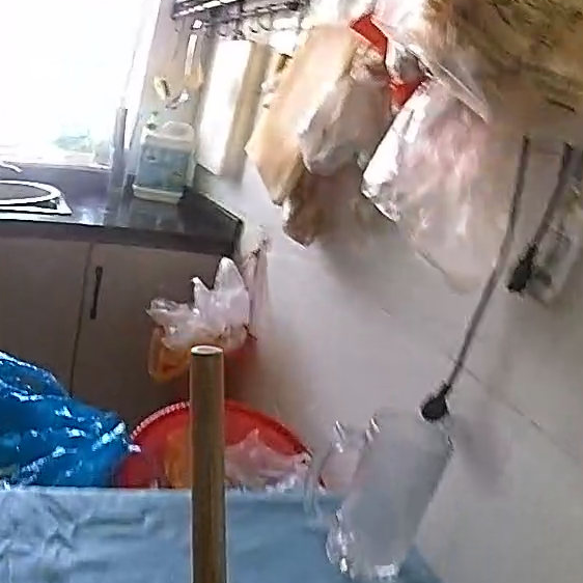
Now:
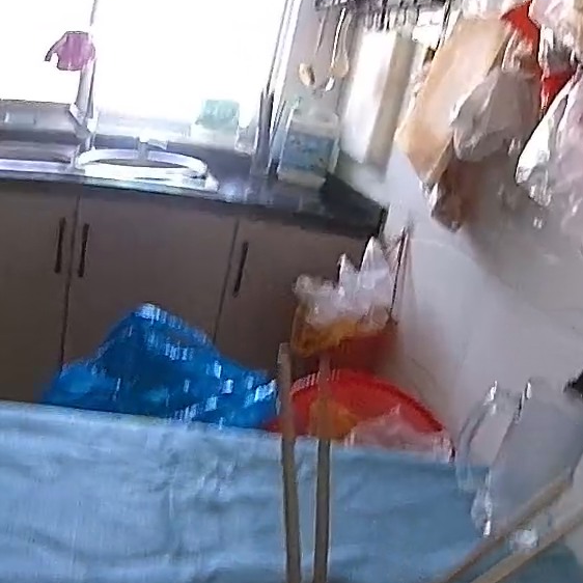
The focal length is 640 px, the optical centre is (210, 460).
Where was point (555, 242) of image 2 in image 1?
[407, 257]
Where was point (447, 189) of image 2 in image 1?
[300, 202]
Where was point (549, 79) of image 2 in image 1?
[400, 87]
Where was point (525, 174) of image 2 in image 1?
[373, 190]
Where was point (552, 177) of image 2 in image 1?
[401, 192]
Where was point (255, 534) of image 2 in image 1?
out of view
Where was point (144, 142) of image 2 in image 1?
out of view
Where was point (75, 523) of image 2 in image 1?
out of view
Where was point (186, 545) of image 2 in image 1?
out of view
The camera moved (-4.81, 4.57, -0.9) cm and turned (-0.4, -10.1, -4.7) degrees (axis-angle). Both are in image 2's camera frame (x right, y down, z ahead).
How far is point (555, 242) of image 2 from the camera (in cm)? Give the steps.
Match in image 1: (407, 257)
Lens distortion: too large to triangulate
Depth by eye ≈ 80.9 cm
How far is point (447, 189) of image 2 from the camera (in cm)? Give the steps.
Match in image 1: (300, 202)
Lens distortion: too large to triangulate
Depth by eye ≈ 100.5 cm
